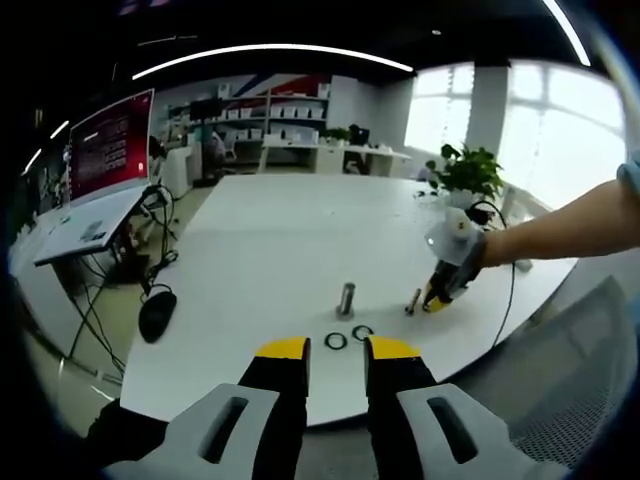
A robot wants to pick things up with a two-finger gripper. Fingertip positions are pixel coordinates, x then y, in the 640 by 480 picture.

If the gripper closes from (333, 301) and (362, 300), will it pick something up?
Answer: Yes

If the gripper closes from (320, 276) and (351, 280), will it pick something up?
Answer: No

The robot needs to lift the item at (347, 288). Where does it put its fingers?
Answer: [[333, 296], [360, 299]]

